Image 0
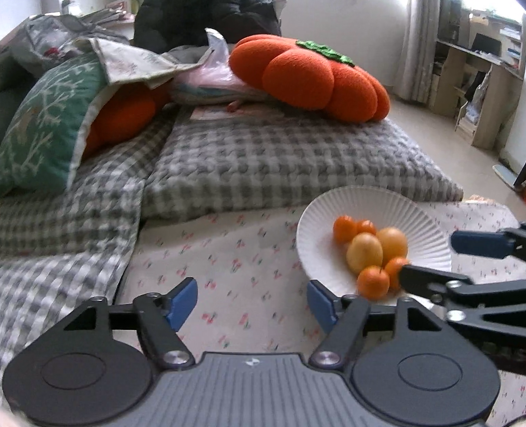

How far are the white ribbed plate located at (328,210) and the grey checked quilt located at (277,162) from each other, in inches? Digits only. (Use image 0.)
4.2
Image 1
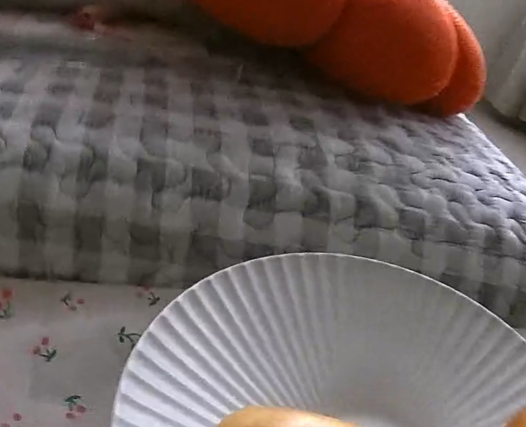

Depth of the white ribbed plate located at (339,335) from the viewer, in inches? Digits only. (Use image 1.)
9.4
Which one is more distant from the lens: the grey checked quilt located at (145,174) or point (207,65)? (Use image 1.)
point (207,65)
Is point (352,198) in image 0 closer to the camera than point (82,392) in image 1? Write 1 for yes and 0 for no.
0
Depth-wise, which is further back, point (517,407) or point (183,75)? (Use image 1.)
point (183,75)
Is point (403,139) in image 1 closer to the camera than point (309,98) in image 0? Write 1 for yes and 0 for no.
1
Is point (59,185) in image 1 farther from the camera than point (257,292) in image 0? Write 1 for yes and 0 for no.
0
